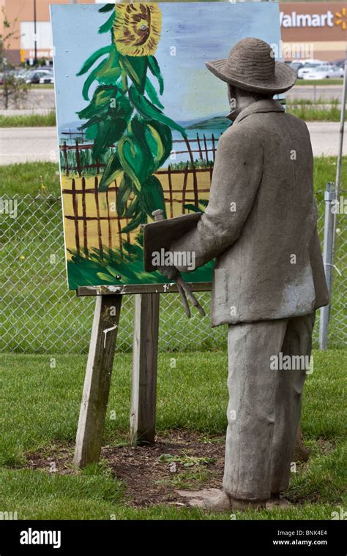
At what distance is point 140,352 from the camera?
5.90 metres

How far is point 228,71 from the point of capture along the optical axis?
446 cm

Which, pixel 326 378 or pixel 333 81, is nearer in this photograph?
pixel 326 378

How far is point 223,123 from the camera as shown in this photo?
5.42 m

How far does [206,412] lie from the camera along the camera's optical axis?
20.9 ft

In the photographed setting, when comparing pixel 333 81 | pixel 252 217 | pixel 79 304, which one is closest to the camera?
pixel 252 217

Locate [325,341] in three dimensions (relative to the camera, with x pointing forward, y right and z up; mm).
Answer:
(8344, 1376, -574)

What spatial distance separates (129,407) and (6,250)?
4.08 metres

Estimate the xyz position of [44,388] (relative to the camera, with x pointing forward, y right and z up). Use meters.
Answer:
(6.93, -0.97, -0.83)

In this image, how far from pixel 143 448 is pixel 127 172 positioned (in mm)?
1840

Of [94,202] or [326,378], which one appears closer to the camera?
[94,202]

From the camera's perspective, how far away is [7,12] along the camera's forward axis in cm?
4019

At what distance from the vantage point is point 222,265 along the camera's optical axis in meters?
4.50

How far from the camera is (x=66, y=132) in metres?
5.21

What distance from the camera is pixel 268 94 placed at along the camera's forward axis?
4465mm

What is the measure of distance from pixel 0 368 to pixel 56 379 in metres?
0.65

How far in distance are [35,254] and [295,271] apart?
5.96 meters

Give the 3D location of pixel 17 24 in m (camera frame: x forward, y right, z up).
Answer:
(42.62, -7.20, 11.74)

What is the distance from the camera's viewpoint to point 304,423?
6203 millimetres

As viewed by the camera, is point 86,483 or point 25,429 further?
point 25,429

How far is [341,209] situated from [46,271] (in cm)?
319

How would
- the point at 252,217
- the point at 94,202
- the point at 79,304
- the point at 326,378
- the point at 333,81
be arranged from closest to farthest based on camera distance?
the point at 252,217
the point at 94,202
the point at 326,378
the point at 79,304
the point at 333,81

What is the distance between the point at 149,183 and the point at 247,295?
3.97 feet
